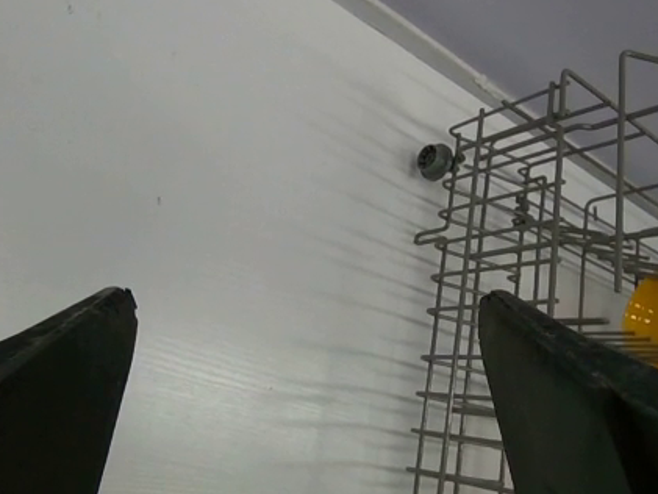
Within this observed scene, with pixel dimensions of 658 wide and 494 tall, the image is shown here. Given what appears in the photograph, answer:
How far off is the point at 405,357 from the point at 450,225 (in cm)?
13.8

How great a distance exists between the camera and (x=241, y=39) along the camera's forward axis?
0.49 meters

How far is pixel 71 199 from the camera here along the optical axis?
0.39m

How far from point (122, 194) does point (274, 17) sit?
0.21m

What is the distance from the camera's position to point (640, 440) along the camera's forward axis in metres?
0.07

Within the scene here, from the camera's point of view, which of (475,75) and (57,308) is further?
(475,75)

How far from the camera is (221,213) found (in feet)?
1.49

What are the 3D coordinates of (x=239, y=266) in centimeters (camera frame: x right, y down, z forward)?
(-6.6, 1.4, 45.6)

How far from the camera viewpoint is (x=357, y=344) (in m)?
0.51

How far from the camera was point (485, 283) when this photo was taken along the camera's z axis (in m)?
0.60

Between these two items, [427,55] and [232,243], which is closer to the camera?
[232,243]

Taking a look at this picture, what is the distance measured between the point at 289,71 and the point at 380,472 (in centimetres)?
34.0

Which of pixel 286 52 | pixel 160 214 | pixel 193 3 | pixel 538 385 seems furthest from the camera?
pixel 286 52

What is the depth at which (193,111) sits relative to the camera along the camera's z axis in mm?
454

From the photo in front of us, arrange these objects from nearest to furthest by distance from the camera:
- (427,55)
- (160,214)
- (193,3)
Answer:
(160,214), (193,3), (427,55)

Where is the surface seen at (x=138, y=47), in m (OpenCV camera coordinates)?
(-0.137, -0.144, 0.436)

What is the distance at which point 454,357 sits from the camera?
520 millimetres

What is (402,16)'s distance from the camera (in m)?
0.60

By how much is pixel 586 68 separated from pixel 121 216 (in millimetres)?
491

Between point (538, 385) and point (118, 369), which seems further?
point (118, 369)

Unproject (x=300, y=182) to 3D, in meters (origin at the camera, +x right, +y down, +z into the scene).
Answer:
(-0.023, -0.053, 0.500)

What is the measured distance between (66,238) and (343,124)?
25.4 centimetres

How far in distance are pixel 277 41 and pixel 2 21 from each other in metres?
0.21
